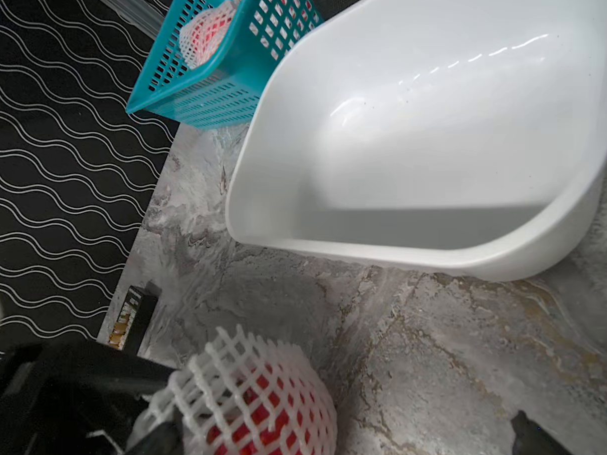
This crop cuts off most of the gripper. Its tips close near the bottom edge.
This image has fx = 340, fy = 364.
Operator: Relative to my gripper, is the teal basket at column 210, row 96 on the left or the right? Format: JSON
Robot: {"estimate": "left"}
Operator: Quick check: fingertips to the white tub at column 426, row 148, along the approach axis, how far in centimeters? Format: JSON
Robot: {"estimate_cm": 17.5}
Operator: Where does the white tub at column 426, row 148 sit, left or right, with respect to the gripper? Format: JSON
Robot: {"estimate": "right"}
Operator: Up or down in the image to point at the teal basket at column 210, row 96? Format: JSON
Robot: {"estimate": "up"}
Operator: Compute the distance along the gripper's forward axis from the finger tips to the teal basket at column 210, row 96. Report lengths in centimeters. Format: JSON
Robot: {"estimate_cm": 32.1}
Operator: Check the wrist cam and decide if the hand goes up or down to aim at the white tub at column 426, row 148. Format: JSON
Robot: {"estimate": "up"}
